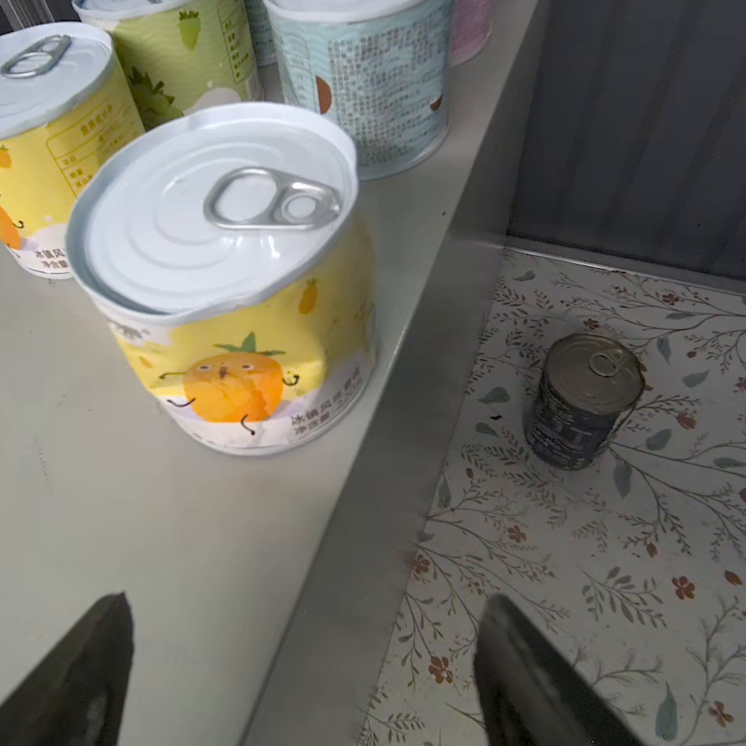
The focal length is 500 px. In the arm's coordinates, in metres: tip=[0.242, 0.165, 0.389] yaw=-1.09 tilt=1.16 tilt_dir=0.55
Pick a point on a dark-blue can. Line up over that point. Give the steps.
Dark-blue can: at (586, 402)
Going straight down, the gripper lands at: (377, 740)
Gap right in the picture ≈ 0.189 m
Gap up in the picture ≈ 0.194 m
Picture right, in the arm's axes = (cos(yaw), sin(yaw)) = (cos(-1.09), sin(-1.09)) = (0.462, -0.887)
Picture up, in the arm's axes = (-sin(yaw), cos(yaw)) = (0.887, 0.462)
Move = gap right * picture right + gap up * picture up = 0.189 * (0.462, -0.887) + 0.194 * (0.887, 0.462) = (0.259, -0.078) m
Target = tip + move = (0.242, 0.165) + (0.259, -0.078) = (0.501, 0.087) m
Distance to move = sqrt(0.259^2 + (-0.078)^2) = 0.270 m
Lined up already (within 0.02 m)? 0.270 >= 0.02, so no
